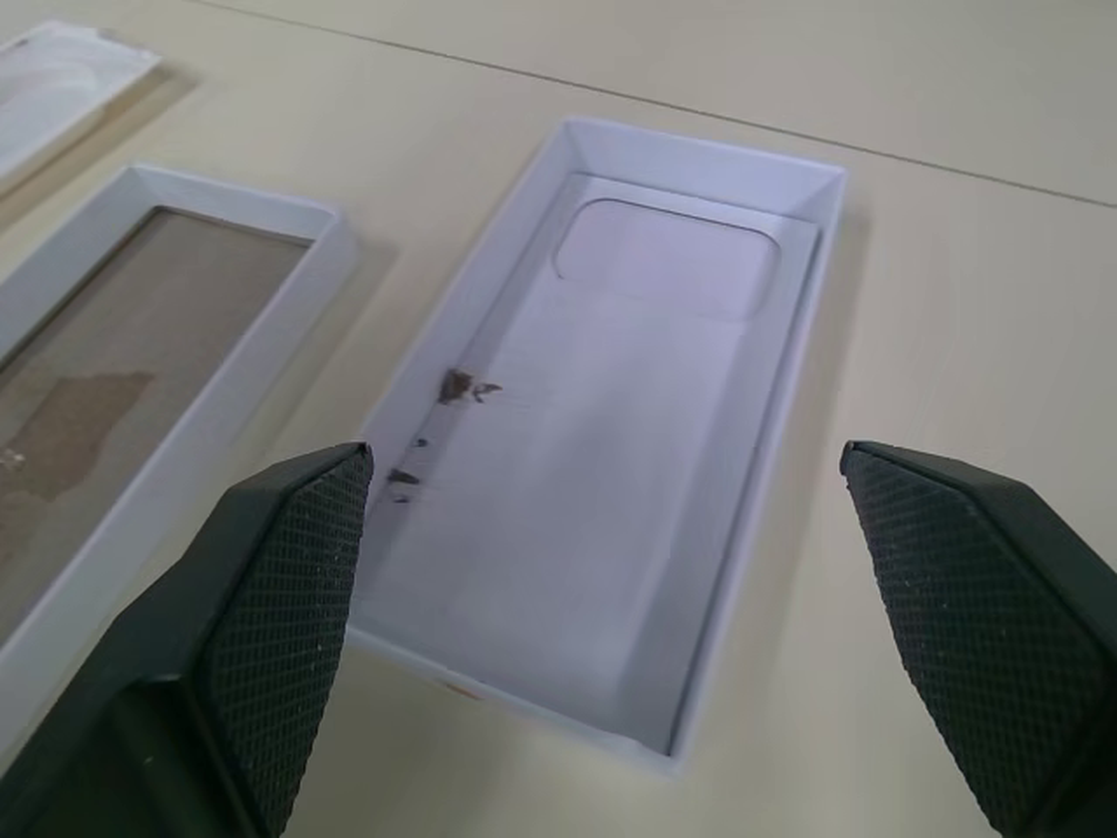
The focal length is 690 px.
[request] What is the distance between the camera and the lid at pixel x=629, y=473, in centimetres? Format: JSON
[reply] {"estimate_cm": 20.8}
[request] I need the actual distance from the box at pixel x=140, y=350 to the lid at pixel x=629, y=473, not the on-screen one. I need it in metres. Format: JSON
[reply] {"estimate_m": 0.186}
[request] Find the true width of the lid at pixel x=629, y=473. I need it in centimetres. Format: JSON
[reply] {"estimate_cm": 11.3}
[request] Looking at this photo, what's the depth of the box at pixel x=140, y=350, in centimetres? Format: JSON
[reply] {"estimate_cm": 25.4}
